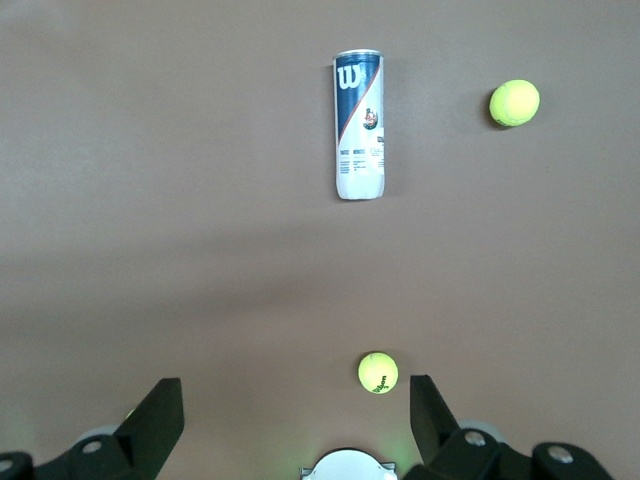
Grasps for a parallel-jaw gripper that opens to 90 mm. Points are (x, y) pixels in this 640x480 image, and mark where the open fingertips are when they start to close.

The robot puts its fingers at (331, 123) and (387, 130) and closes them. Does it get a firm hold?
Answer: Yes

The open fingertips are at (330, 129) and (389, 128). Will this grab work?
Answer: Yes

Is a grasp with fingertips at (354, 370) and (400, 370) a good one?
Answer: Yes

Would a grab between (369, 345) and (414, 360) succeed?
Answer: No

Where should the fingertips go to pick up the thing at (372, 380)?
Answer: [[353, 374], [402, 367]]

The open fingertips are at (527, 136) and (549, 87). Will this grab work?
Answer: No

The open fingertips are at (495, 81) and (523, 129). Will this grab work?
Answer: Yes

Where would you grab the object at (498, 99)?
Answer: [[505, 76], [517, 132]]

